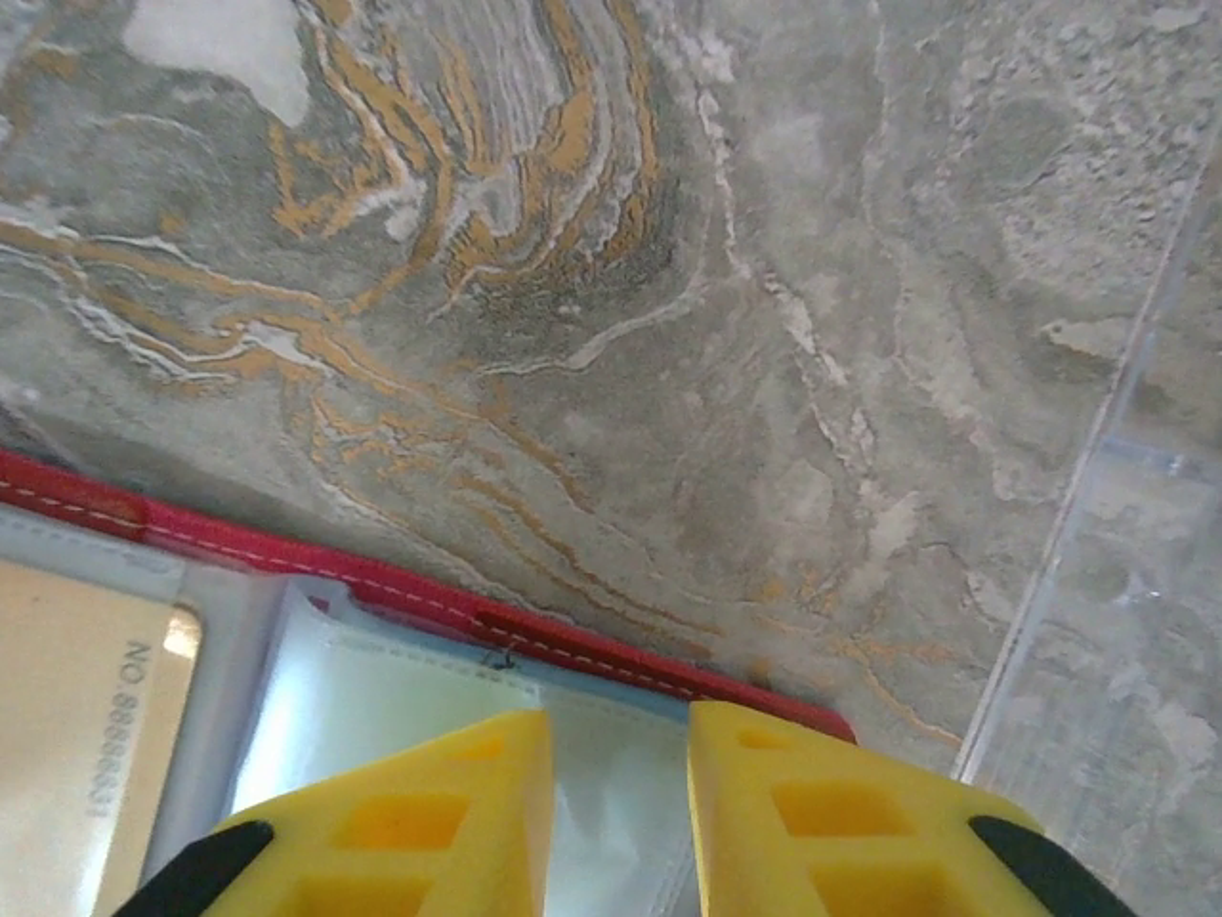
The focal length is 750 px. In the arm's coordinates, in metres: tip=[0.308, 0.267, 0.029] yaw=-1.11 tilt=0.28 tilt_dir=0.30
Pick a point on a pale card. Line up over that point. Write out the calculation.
Pale card: at (384, 709)
Where the gripper would land: (618, 707)
Offset right in the image ≈ -0.030 m
Offset up in the image ≈ 0.004 m
Image right, in the arm's axes = (cos(yaw), sin(yaw)) = (cos(-1.11), sin(-1.11)) = (0.445, -0.896)
Image up, in the arm's axes = (-sin(yaw), cos(yaw)) = (0.896, 0.445)
Move = offset right × image right + offset up × image up = -0.030 × (0.445, -0.896) + 0.004 × (0.896, 0.445) = (-0.010, 0.029) m
Target = tip + move = (0.308, 0.267) + (-0.010, 0.029) = (0.298, 0.296) m
Distance to move = √((-0.010)² + 0.029²) = 0.031 m
Lined up already (within 0.02 m)? 0.031 ≥ 0.02, so no
